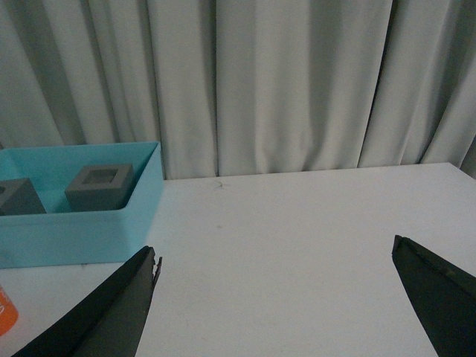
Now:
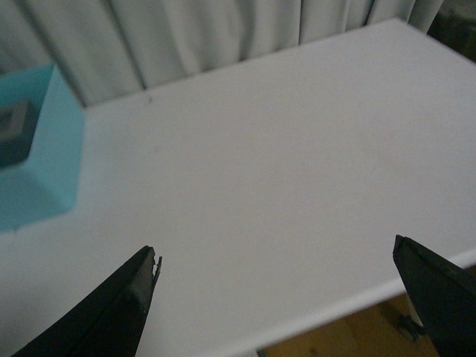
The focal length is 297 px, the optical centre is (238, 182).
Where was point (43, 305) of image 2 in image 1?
hidden
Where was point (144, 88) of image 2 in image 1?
[217, 175]
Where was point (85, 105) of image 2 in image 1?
[165, 179]
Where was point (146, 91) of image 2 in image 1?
[219, 178]
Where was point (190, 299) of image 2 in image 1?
out of view
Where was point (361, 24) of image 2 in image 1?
[415, 162]
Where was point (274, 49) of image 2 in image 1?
[334, 167]
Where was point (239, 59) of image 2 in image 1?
[302, 169]
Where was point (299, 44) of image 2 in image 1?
[357, 167]
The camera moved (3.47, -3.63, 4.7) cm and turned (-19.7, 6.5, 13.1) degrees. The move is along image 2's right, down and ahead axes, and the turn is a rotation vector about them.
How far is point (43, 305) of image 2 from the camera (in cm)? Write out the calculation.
Match in image 1: hidden, so can't triangulate
Depth ~ 33.6 cm
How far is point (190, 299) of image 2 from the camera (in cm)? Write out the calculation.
Match in image 1: out of view, so can't triangulate
Depth ~ 32.0 cm
